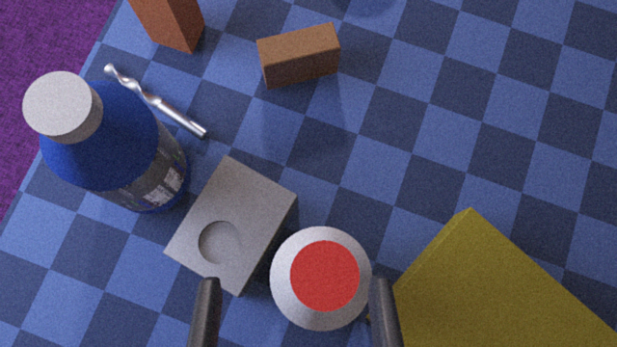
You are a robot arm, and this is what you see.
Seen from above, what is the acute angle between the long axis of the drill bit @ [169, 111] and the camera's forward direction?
around 58 degrees
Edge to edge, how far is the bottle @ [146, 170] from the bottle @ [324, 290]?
around 8.4 cm
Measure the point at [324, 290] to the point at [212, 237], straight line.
around 12.4 cm
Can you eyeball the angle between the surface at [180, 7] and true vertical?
around 0 degrees
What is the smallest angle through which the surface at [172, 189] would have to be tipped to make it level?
around 90 degrees
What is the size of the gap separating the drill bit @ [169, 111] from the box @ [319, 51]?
around 5.2 cm
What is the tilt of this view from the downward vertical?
around 13 degrees
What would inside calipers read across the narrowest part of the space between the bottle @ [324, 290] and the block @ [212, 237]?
around 1.1 cm
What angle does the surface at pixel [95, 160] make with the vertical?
around 31 degrees
